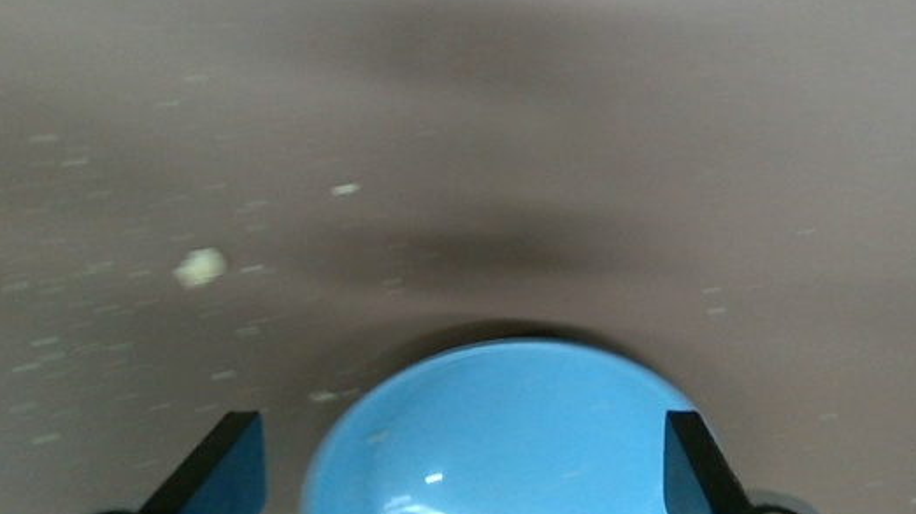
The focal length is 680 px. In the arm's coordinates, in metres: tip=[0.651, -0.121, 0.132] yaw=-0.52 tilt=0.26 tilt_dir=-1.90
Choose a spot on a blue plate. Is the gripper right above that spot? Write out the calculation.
Blue plate: pixel (500, 460)
Where the gripper would land: (468, 202)
Error right in the picture ≈ 0.010 m
Error up in the picture ≈ -0.136 m
Picture right, in the arm's axes = (cos(yaw), sin(yaw)) = (cos(-0.52), sin(-0.52)) = (0.868, -0.497)
Picture up, in the arm's axes = (-sin(yaw), cos(yaw)) = (0.497, 0.868)
Move = error right · picture right + error up · picture up = 0.010 · (0.868, -0.497) + (-0.136) · (0.497, 0.868) = (-0.059, -0.123) m
Target = tip + move = (0.651, -0.121) + (-0.059, -0.123) = (0.592, -0.244) m
Length of the move = √((-0.059)² + (-0.123)²) = 0.136 m
Lined up (within 0.02 m)? 0.136 ≥ 0.02, so no
